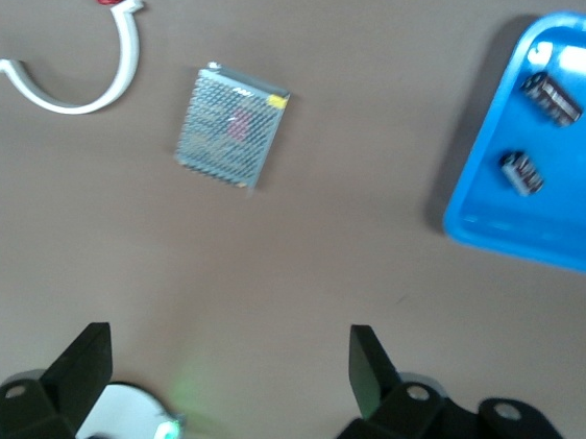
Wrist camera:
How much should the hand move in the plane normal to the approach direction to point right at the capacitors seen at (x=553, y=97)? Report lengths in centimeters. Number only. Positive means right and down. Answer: (32, -14)
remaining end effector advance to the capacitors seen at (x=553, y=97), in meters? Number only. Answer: 0.27
